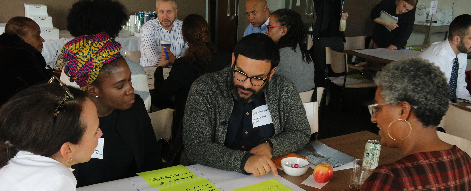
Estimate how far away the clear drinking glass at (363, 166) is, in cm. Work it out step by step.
Edge pixels: (353, 166), (372, 170)
True size ≈ 8.1 cm
Size in the image = √((372 − 353)² + (170 − 166)²) = 19 px
Focal length ≈ 330 px
Depth = focal length × true size ÷ size in the image = 330 × 8.1 ÷ 19 = 140.7 cm
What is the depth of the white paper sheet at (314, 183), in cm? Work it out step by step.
Edge pixels: (301, 183), (327, 182)
True size ≈ 11.3 cm
Size in the image = √((327 − 301)² + (183 − 182)²) = 26 px
Depth = focal length × true size ÷ size in the image = 330 × 11.3 ÷ 26 = 143.4 cm
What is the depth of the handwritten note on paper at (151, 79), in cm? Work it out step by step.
Edge pixels: (143, 69), (170, 69)
True size ≈ 27.7 cm
Size in the image = 170 − 143 = 27 px
Depth = focal length × true size ÷ size in the image = 330 × 27.7 ÷ 27 = 338.6 cm
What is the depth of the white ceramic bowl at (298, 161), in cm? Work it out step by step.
Edge pixels: (281, 165), (309, 167)
True size ≈ 12.8 cm
Size in the image = √((309 − 281)² + (167 − 165)²) = 28 px
Depth = focal length × true size ÷ size in the image = 330 × 12.8 ÷ 28 = 150.9 cm
